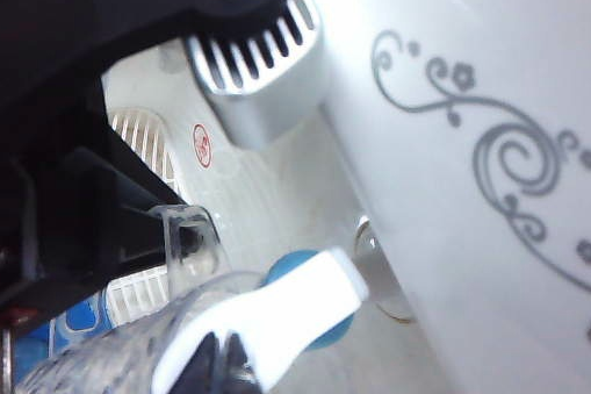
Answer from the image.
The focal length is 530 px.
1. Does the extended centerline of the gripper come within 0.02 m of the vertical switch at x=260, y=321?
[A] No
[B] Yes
[B] Yes
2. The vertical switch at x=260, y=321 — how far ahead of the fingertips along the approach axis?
0.008 m
